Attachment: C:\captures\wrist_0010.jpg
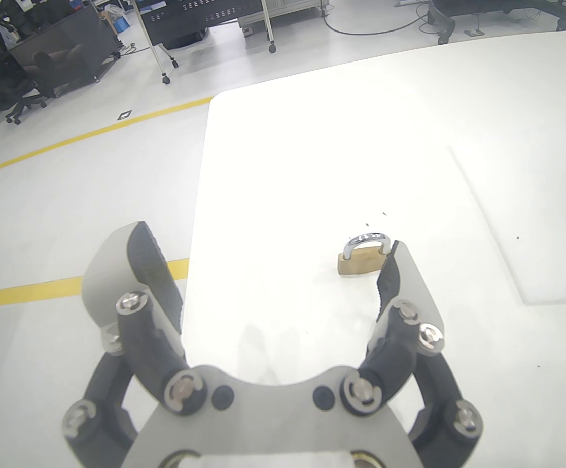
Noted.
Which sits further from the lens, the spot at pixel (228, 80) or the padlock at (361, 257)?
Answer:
The spot at pixel (228, 80)
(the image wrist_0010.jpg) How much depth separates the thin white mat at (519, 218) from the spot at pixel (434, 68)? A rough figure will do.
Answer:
151 mm
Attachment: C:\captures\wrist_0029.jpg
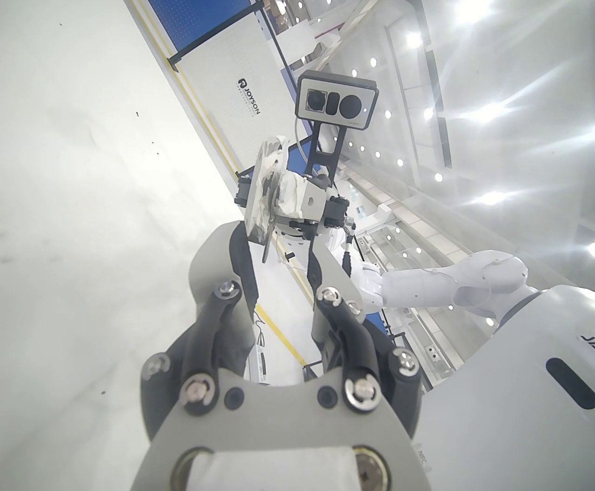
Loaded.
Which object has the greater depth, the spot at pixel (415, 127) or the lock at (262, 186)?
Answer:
The spot at pixel (415, 127)
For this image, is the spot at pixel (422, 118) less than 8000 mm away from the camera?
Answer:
Yes
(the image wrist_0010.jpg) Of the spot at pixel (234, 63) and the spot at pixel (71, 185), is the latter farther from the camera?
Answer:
No
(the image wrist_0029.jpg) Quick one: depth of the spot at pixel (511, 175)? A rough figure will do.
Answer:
3539 mm
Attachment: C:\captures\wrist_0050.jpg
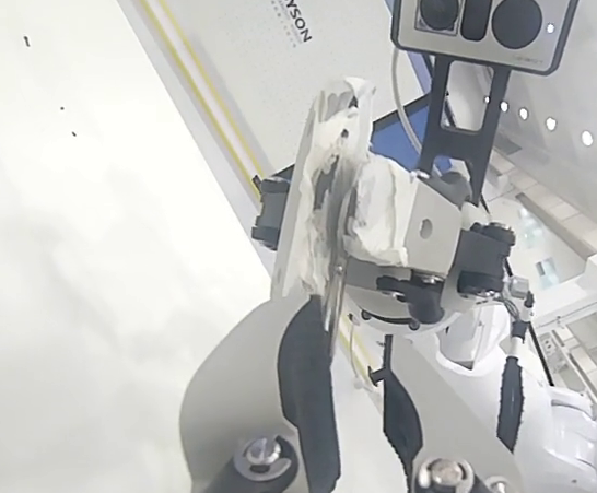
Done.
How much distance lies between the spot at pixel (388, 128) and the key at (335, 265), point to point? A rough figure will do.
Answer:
2953 mm
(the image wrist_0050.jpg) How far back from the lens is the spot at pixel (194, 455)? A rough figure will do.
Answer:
94 mm
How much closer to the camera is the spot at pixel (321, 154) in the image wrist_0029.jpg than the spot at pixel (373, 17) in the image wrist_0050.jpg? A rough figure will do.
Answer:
2568 mm
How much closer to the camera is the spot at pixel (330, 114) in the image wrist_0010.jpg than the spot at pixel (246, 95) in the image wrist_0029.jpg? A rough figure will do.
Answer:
2159 mm
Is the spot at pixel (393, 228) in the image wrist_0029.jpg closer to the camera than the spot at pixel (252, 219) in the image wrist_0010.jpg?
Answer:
No
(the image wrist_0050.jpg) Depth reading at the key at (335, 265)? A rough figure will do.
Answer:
126 mm
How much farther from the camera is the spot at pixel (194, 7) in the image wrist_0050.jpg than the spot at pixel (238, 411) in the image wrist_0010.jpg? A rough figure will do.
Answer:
2885 mm
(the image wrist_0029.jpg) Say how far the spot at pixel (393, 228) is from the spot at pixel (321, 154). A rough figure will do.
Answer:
7259 mm
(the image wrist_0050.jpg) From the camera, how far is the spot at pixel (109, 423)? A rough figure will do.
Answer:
281 mm
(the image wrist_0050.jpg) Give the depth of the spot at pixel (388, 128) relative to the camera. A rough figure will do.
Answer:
2967 mm
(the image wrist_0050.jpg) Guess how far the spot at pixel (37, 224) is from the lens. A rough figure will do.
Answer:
313 mm
